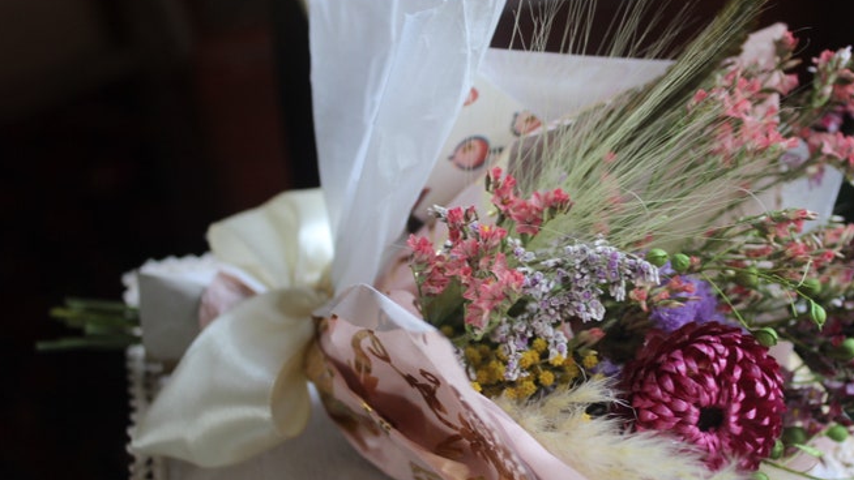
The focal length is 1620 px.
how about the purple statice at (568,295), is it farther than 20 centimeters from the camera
yes
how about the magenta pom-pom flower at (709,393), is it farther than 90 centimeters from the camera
no
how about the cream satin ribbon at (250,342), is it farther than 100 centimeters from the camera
no
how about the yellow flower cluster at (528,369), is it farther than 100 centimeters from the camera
no
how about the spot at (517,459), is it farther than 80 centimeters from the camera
no
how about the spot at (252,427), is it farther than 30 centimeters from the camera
yes
